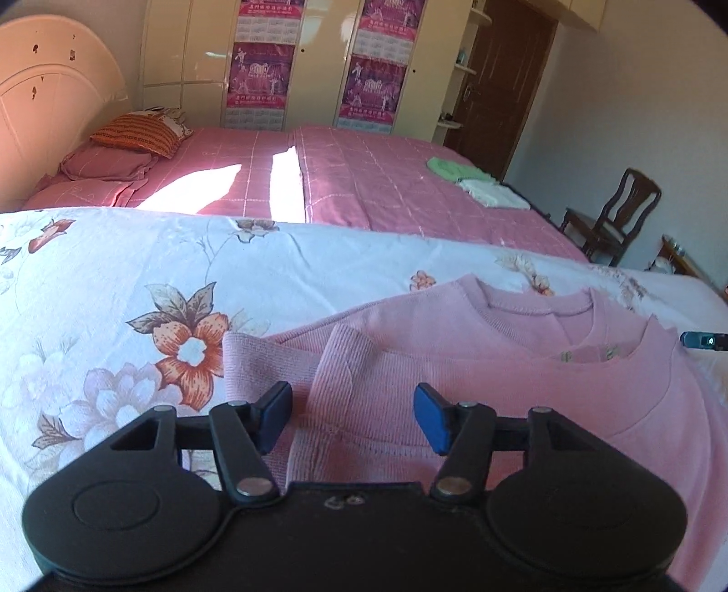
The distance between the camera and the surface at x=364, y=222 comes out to 80.1cm.
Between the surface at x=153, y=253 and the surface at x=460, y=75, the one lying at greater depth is the surface at x=460, y=75.
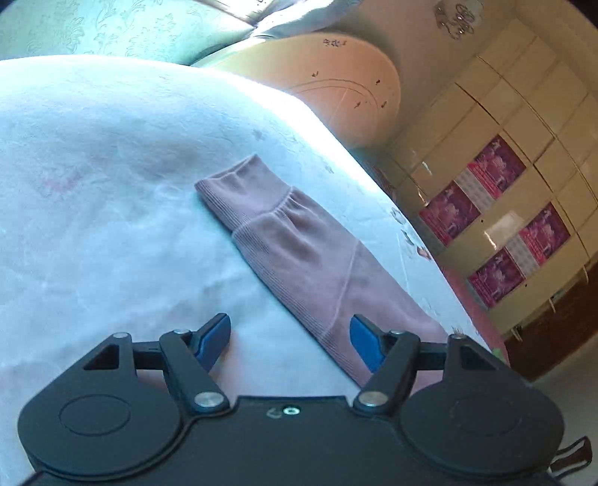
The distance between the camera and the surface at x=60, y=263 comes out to 9.8cm.
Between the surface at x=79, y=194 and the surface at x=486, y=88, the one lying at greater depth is the surface at x=486, y=88.
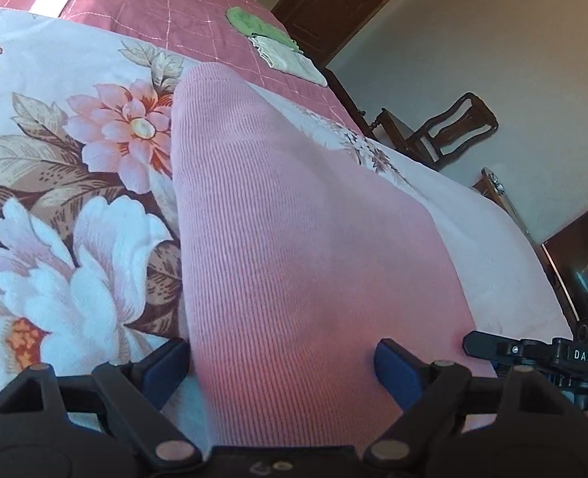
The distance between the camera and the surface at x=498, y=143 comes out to 204.0cm.
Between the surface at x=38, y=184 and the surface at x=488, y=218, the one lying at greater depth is the surface at x=488, y=218.
